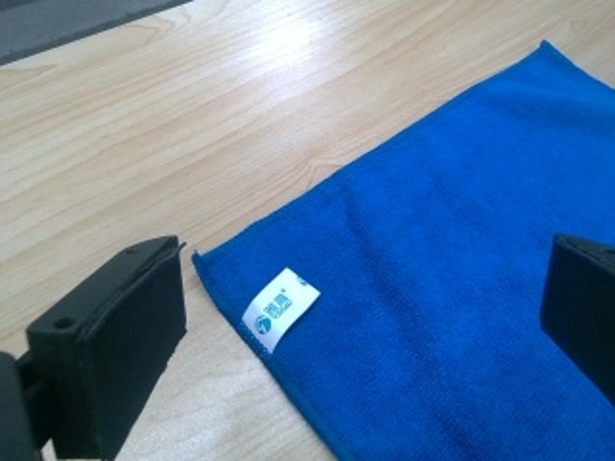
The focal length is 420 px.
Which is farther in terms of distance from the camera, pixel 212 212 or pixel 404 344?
pixel 212 212

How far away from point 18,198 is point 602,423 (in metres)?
0.289

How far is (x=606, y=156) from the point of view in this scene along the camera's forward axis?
0.249m

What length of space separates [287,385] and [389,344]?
0.047 metres

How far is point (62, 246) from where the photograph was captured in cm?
20.1

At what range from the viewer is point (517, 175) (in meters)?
0.237

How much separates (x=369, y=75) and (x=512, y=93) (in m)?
0.095

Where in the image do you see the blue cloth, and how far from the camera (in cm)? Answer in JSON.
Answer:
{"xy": [504, 221], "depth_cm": 21.9}

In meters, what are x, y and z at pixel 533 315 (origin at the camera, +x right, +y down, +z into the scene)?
(0.106, 0.040, 0.192)

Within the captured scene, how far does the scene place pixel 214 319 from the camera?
0.613 feet

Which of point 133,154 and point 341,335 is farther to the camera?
point 133,154

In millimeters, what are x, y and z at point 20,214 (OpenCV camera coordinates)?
(-142, -8, 209)

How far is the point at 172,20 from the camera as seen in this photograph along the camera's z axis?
0.966 ft

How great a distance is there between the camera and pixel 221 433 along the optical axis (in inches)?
6.45

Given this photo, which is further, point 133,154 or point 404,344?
point 133,154

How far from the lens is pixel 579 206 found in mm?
228

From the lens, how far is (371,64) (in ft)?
0.929

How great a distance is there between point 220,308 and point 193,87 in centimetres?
14.8
